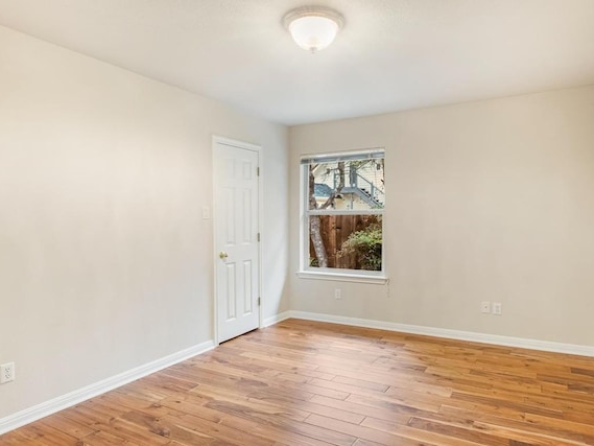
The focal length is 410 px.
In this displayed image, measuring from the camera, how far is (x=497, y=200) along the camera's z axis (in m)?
3.81

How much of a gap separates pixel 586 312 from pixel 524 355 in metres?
0.65

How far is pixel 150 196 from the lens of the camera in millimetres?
3315

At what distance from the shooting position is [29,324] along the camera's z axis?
2.56 meters

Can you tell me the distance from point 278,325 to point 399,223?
179 cm

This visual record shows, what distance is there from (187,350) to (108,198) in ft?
4.94

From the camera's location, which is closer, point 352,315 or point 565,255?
point 565,255

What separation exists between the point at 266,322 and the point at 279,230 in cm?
107

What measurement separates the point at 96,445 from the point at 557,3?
11.2 ft

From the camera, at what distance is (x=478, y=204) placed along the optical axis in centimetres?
390

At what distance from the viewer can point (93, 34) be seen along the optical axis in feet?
8.32

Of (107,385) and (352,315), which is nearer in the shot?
(107,385)

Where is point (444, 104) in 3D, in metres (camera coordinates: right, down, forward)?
(1.47, -1.17, 4.01)

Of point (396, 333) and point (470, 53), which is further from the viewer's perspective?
point (396, 333)

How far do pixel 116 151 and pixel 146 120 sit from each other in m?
0.39

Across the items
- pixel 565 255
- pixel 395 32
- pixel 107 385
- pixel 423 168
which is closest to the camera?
pixel 395 32

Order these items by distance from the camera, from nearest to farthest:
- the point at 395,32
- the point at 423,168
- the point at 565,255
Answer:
the point at 395,32, the point at 565,255, the point at 423,168

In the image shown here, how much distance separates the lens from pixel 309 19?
7.23ft

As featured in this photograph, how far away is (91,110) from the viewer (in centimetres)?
289

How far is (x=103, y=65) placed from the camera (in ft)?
9.73

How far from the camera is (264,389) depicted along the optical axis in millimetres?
2942

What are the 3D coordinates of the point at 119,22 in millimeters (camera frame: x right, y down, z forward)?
(-1013, -1146, 2369)

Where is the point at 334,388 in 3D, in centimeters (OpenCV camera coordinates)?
(27, 119, 294)
